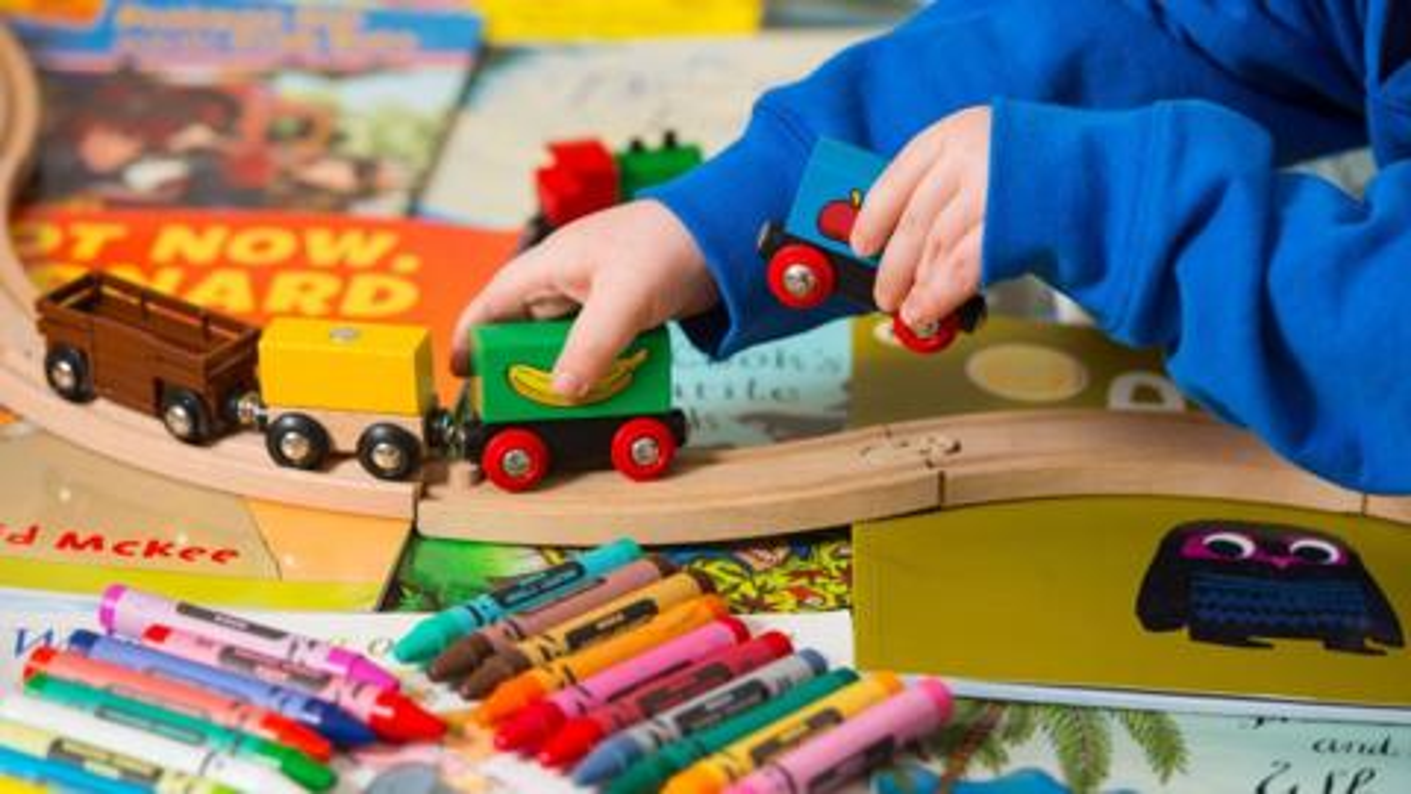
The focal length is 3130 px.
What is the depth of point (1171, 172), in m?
0.91
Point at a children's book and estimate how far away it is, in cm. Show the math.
Position in the image: (277, 263)
Opposite edges: (13, 233), (483, 280)
Size in the image = √((483 - 13)² + (280 - 233)²) = 472 px
True size ≈ 17.6 cm
Depth = focal length · true size / size in the image = 3130 · 17.6 / 472 = 116.7 cm
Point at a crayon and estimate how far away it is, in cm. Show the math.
Position in the image: (180, 698)
Opposite edges: (30, 654), (330, 745)
Size in the image = √((330 - 30)² + (745 - 654)²) = 313 px
True size ≈ 8.7 cm
Depth = focal length · true size / size in the image = 3130 · 8.7 / 313 = 87.0 cm
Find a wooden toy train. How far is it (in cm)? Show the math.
Position in the image: (357, 386)
Opposite edges: (45, 345), (680, 433)
Size in the image = √((680 - 45)² + (433 - 345)²) = 641 px
True size ≈ 20.4 cm
Depth = focal length · true size / size in the image = 3130 · 20.4 / 641 = 99.6 cm
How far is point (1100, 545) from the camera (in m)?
0.99
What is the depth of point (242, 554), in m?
0.98
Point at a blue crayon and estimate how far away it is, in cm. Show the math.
Position in the image: (227, 686)
Opposite edges: (69, 636), (374, 736)
Size in the image = √((374 - 69)² + (736 - 636)²) = 321 px
True size ≈ 9.0 cm
Depth = focal length · true size / size in the image = 3130 · 9.0 / 321 = 87.8 cm
